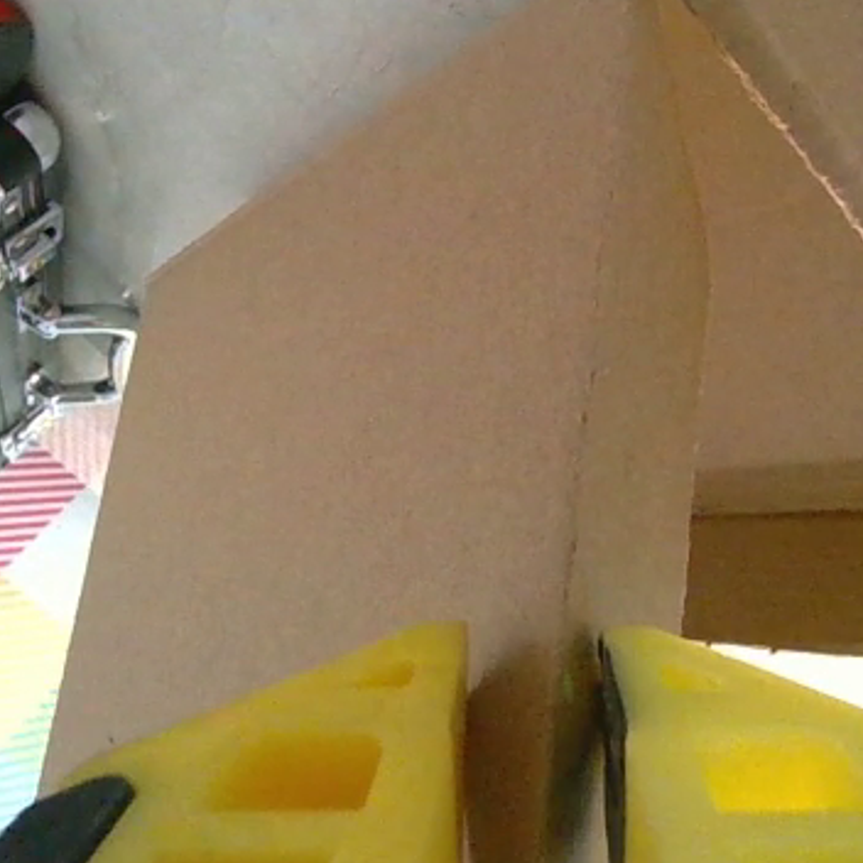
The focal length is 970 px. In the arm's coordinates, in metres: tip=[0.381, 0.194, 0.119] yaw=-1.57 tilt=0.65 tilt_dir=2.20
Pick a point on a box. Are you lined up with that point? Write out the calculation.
Box: at (592, 305)
Going straight down, the gripper lands at: (538, 673)
Offset right in the image ≈ -0.015 m, ignoring height (the point only appears right of the landing spot because of the viewpoint)
Offset up in the image ≈ 0.009 m
Image right, in the arm's axes = (cos(yaw), sin(yaw)) = (cos(-1.57), sin(-1.57)) = (0.001, -1.000)
Image up, in the arm's axes = (-sin(yaw), cos(yaw)) = (1.000, 0.001)
Move = offset right × image right + offset up × image up = -0.015 × (0.001, -1.000) + 0.009 × (1.000, 0.001) = (0.009, 0.015) m
Goal = tip + move = (0.381, 0.194) + (0.009, 0.015) = (0.390, 0.209) m
Length of the move = √(0.009² + 0.015²) = 0.017 m
Lined up (within 0.02 m)? 0.017 < 0.02, so yes
